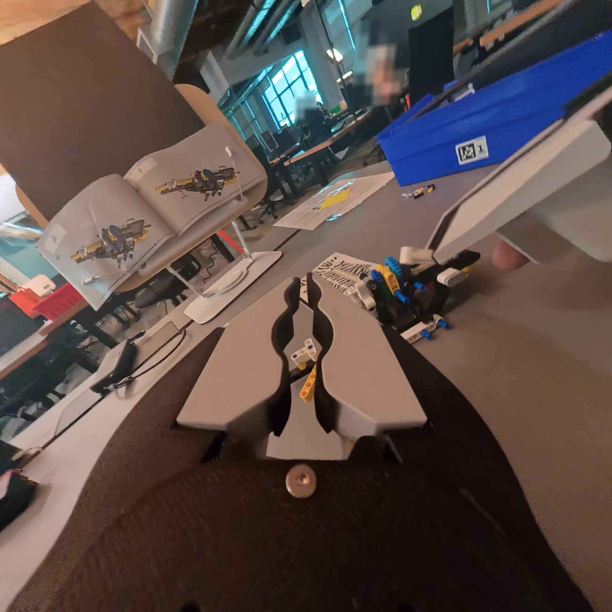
- Is the spot at pixel column 318, row 227 nearer the camera than the spot at pixel column 467, row 427, or is it the reverse?
(A) the spot at pixel column 467, row 427 (B) the spot at pixel column 318, row 227
- (A)
- Taking the spot at pixel column 608, row 380 as the reference, how far behind it is the spot at pixel column 104, row 388 in depth?
(A) 1.182 meters (B) 0.587 meters (C) 0.292 meters
- (C)
- Camera-to-spot at pixel column 131, row 117 range?
(A) 2.004 meters (B) 0.919 meters (C) 0.421 meters
- (C)
- From the camera's point of view, is the spot at pixel column 426, row 126 more than 0.2 meters away?
(A) No (B) Yes
- (B)
